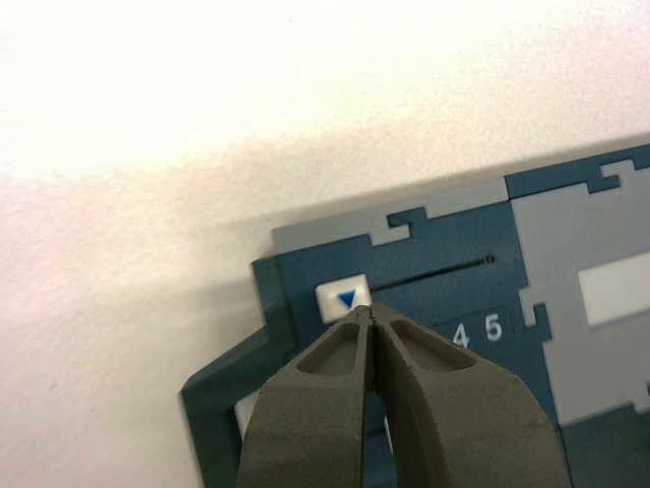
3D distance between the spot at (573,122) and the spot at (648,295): 14 cm.
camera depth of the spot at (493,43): 27 cm.
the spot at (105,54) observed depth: 25 cm.
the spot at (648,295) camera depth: 19 cm.
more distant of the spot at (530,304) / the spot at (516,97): The spot at (516,97).
